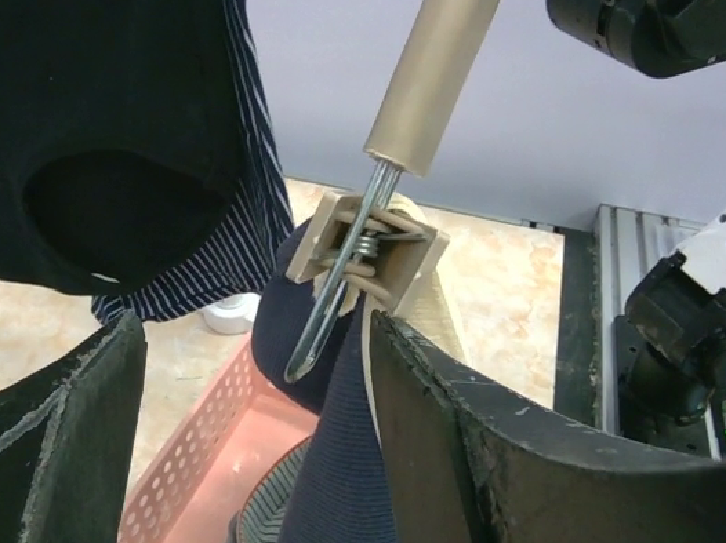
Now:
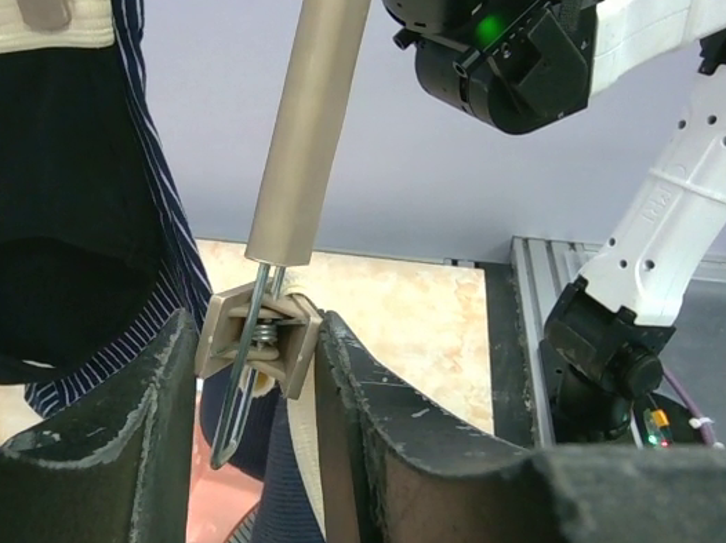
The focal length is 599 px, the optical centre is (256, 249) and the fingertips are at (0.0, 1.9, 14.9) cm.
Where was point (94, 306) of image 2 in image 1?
[167, 225]
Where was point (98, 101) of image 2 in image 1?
[193, 10]
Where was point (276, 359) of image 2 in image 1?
[373, 276]
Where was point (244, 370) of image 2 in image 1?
[338, 283]
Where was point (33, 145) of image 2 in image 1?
[122, 53]
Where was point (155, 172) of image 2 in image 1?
[247, 90]
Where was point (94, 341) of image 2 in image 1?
[163, 260]
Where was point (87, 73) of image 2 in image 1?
out of view
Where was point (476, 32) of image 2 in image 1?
out of view
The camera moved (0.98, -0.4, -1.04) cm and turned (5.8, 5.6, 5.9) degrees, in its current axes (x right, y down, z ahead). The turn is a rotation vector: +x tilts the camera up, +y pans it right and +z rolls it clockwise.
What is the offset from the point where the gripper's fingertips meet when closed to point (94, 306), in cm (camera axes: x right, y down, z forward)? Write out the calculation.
In image 1: (167, 225)
Lens distortion: small, but there's too little parallax to triangulate reliably
Estimated depth ≈ 33.2 cm
Right of the camera = (x − centre x) × depth / focal length = (94 − 256) × 33.2 / 599 = -9.0 cm
Down from the camera = (y − centre y) × depth / focal length = (306 − 249) × 33.2 / 599 = 3.2 cm
From the fingertips = (right, down, depth) − fingertips = (-9.0, 3.2, 33.2) − (0.0, 1.9, 14.9) = (-9.0, 1.3, 18.3) cm
Between the fingers? no
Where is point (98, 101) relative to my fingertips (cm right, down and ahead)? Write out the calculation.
In image 1: (193, 10)
Lens distortion: small
Without the rotation = (193, 10) rotated by (-5.8, -5.6, -5.9) degrees = (115, 85)
Parallax in x = 115 − 98 = 17 px
Pixels from centre = 115 − 256 = -141 px
Depth = (focal length × move right − pixels from centre × move ahead) / parallax = (599 × 0.98 − (-141) × (-1.04)) / 17 = (587.02 − 146.64) / 17 = 440.38 / 17 = 25.9 cm
Right of the camera = (x − centre x) × depth / focal length = (98 − 256) × 25.9 / 599 = -6.8 cm
Down from the camera = (y − centre y) × depth / focal length = (101 − 249) × 25.9 / 599 = -6.4 cm
From the fingertips = (right, down, depth) − fingertips = (-6.8, -6.4, 25.9) − (0.0, 1.9, 14.9) = (-6.8, -8.3, 11.0) cm
Between the fingers? no
